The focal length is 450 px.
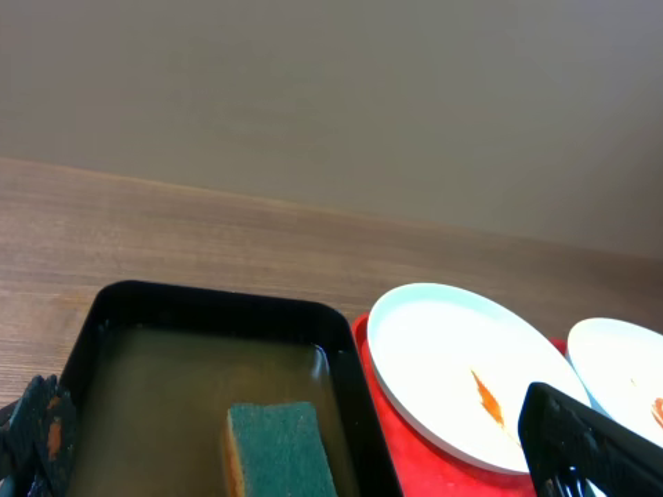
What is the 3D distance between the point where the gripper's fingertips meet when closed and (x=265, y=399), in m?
0.23

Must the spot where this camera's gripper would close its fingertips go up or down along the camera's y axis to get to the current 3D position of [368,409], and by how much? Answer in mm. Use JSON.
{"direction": "down", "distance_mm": 70}

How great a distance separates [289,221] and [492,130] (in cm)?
31.3

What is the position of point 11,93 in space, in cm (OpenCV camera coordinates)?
(-36.8, -17.9, 48.7)

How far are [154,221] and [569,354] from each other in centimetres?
43.1

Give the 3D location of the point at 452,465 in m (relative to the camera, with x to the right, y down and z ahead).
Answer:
(0.081, 0.147, 0.308)

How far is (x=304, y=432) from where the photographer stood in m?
0.26

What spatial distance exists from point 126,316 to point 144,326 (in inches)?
0.61

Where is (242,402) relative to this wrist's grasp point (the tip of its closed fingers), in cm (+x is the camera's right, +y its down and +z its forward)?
(-5.3, 7.1, 20.8)

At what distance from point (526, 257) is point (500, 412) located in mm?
378

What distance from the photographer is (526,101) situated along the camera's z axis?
0.63 metres

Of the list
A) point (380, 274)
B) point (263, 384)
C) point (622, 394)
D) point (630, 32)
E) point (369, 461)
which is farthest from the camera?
point (630, 32)

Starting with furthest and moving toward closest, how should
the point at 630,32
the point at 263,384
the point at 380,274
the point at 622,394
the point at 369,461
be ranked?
the point at 630,32
the point at 380,274
the point at 622,394
the point at 263,384
the point at 369,461

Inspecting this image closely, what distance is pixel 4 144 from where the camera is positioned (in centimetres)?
51.2

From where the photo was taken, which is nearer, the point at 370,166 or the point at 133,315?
the point at 133,315

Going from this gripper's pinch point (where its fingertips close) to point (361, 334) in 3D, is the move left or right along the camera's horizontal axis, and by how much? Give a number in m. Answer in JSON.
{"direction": "right", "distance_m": 0.033}

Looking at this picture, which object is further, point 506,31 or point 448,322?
point 506,31

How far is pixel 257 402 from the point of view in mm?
306

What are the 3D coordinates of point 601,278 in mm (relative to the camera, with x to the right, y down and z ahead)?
(398, 44, 689)

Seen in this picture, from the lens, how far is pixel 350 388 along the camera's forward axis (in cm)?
31.8

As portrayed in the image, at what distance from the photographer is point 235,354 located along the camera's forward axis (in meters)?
0.34

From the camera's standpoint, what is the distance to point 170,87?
52.2cm

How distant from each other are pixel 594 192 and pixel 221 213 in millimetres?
580

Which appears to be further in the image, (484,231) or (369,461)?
(484,231)

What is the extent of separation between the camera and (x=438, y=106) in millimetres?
605

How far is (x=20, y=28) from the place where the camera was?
1.497ft

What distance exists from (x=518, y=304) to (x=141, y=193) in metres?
0.47
